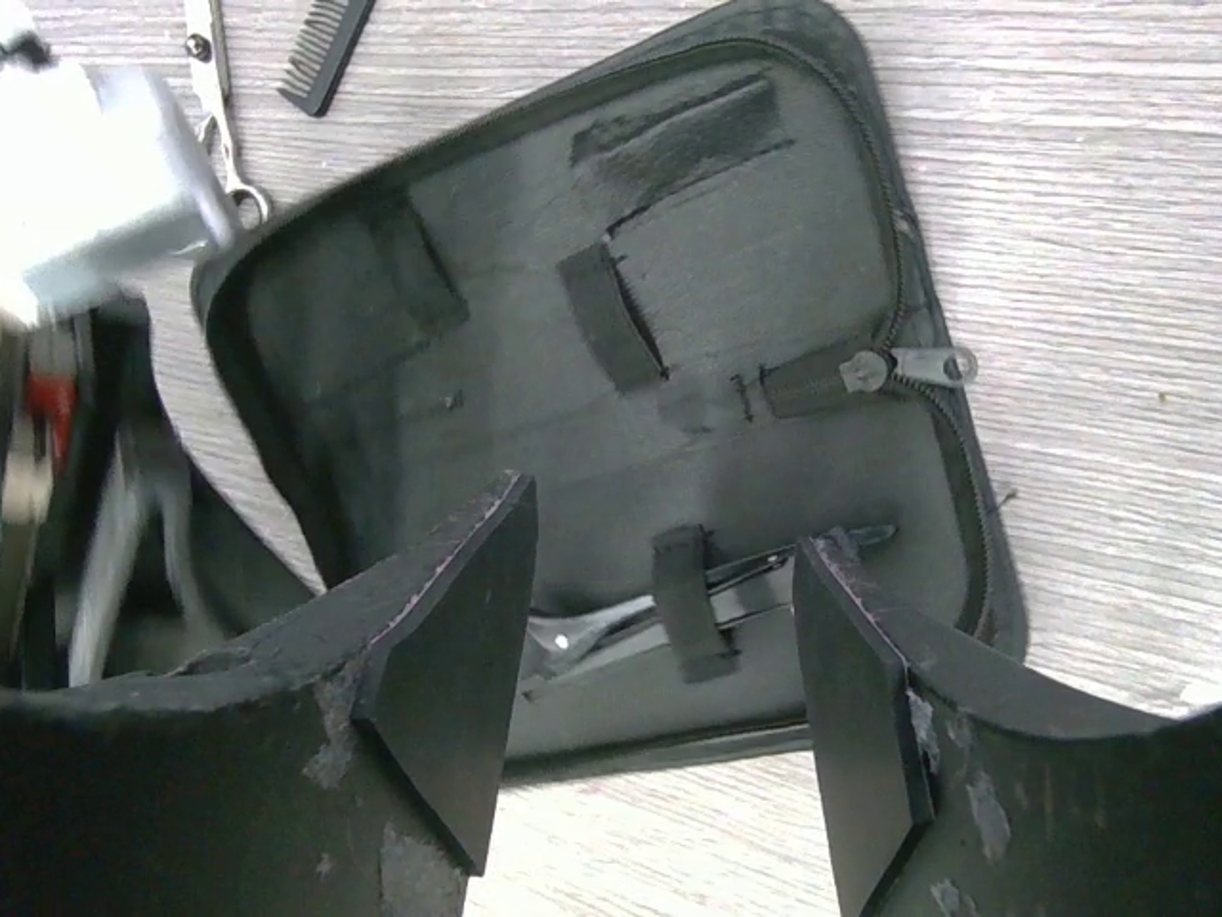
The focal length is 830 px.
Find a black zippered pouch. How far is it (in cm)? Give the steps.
Position in the image: (573, 304)
Edge pixels: (499, 112), (767, 749)
Span in the image = √((767 − 499)² + (749 − 112)²) = 691 px
Actual span ≈ 21.1 cm
Depth = focal length × actual span ÷ span in the image = 830 × 21.1 ÷ 691 = 25.3 cm
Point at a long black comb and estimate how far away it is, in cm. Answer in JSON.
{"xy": [319, 62], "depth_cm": 29.0}
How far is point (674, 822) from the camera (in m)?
0.248
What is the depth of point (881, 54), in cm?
22.8
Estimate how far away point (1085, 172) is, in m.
0.211
